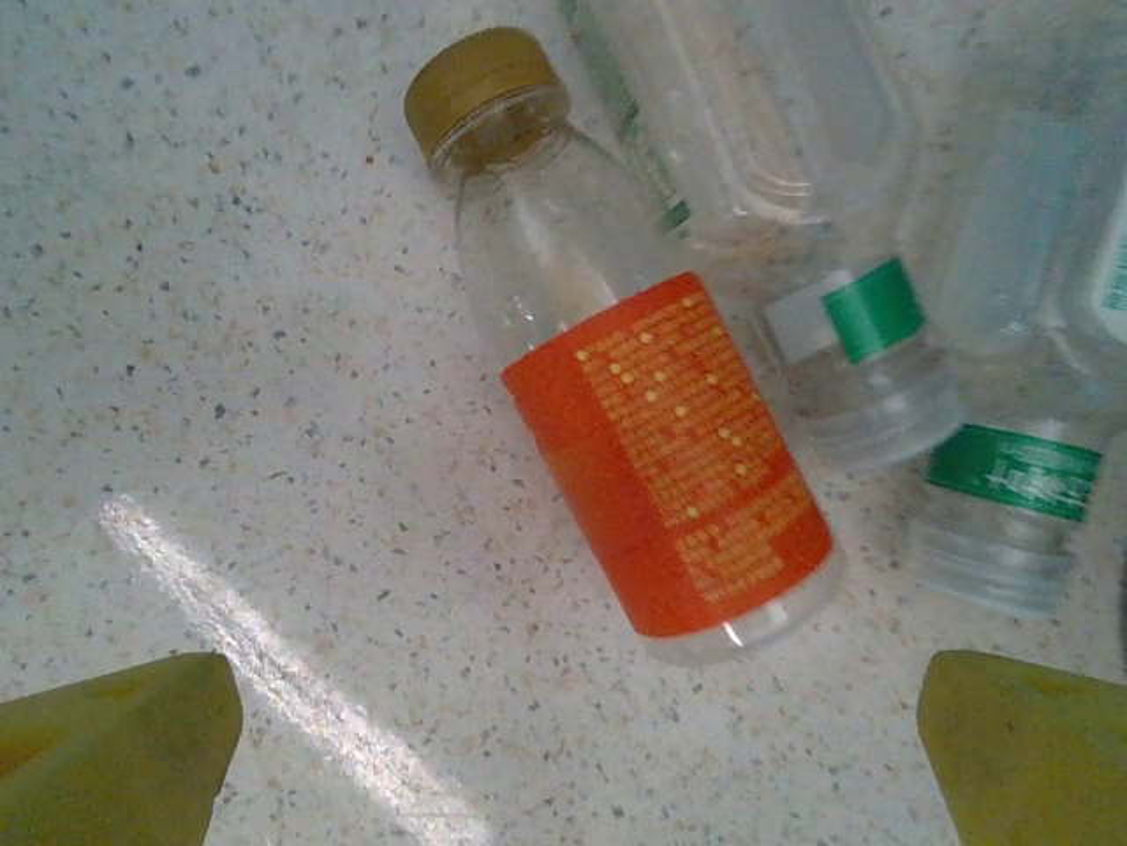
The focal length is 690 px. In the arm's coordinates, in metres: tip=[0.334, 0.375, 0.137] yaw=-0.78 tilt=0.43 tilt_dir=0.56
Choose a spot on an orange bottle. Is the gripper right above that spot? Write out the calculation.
Orange bottle: pixel (680, 459)
Spot straight below the gripper: (533, 528)
Error right in the image ≈ 0.031 m
Error up in the image ≈ 0.026 m
Image right, in the arm's axes = (cos(yaw), sin(yaw)) = (cos(-0.78), sin(-0.78)) = (0.711, -0.703)
Image up, in the arm's axes = (-sin(yaw), cos(yaw)) = (0.703, 0.711)
Move = error right · image right + error up · image up = 0.031 · (0.711, -0.703) + 0.026 · (0.703, 0.711) = (0.040, -0.003) m
Target = tip + move = (0.334, 0.375) + (0.040, -0.003) = (0.374, 0.372) m
Length of the move = √(0.040² + (-0.003)²) = 0.040 m
Lined up (within 0.02 m)? 0.040 ≥ 0.02, so no
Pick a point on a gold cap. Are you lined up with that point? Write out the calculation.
Gold cap: pixel (476, 80)
Spot straight below the gripper: (533, 528)
Error right in the image ≈ -0.013 m
Error up in the image ≈ 0.114 m
Image right, in the arm's axes = (cos(yaw), sin(yaw)) = (cos(-0.78), sin(-0.78)) = (0.711, -0.703)
Image up, in the arm's axes = (-sin(yaw), cos(yaw)) = (0.703, 0.711)
Move = error right · image right + error up · image up = -0.013 · (0.711, -0.703) + 0.114 · (0.703, 0.711) = (0.071, 0.090) m
Target = tip + move = (0.334, 0.375) + (0.071, 0.090) = (0.405, 0.465) m
Length of the move = √(0.071² + 0.090²) = 0.115 m
Lined up (within 0.02 m)? 0.115 ≥ 0.02, so no
